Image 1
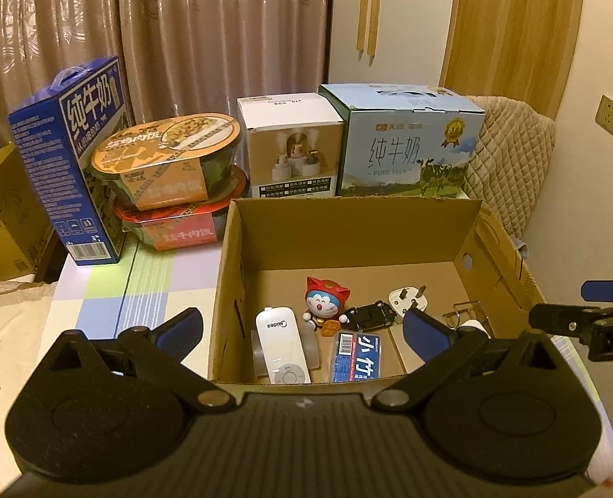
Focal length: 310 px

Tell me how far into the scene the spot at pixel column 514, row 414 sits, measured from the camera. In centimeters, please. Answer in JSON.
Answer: {"value_cm": 4.7}
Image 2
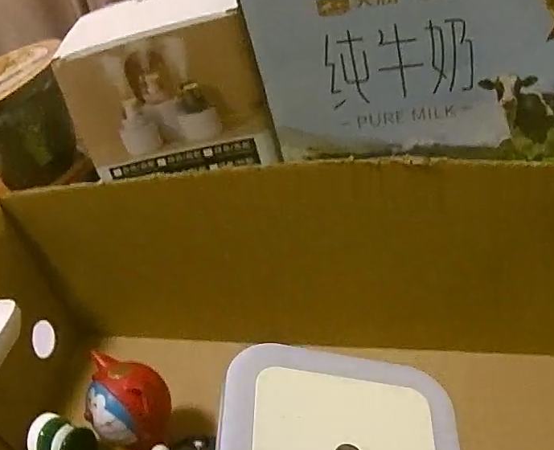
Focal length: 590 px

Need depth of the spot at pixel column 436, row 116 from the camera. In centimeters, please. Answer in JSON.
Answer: {"value_cm": 37.1}
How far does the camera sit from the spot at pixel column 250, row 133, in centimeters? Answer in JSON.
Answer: {"value_cm": 39.8}
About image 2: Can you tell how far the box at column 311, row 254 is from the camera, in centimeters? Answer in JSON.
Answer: {"value_cm": 30.5}
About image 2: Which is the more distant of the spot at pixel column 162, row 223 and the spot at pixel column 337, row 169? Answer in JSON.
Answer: {"value": "spot at pixel column 162, row 223"}
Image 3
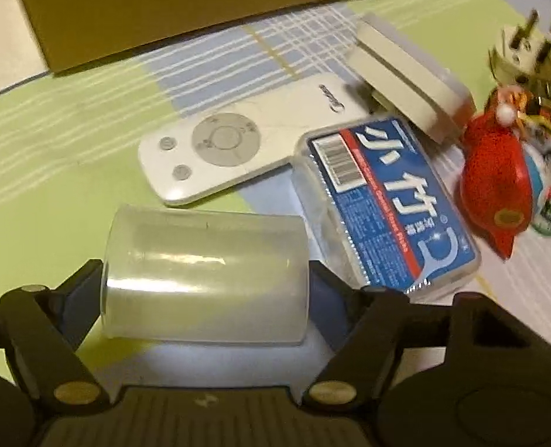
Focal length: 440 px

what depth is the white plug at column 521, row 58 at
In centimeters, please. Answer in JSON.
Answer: {"value_cm": 23.8}
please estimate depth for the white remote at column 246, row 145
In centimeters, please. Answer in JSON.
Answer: {"value_cm": 19.5}
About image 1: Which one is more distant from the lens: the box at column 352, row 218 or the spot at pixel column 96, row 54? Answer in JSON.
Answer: {"value": "spot at pixel column 96, row 54"}
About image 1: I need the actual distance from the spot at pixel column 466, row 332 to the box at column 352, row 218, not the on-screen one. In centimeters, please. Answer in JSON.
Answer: {"value_cm": 28.7}
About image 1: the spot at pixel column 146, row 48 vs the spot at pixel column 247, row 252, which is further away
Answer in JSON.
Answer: {"value": "spot at pixel column 146, row 48"}
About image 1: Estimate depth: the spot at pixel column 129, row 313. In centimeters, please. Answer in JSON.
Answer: {"value_cm": 36.6}
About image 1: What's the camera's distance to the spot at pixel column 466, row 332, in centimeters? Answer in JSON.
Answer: {"value_cm": 8.9}
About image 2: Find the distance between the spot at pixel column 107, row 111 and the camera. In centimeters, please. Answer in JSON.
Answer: {"value_cm": 39.3}
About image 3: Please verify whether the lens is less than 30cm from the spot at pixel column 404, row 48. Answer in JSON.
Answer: {"value": true}
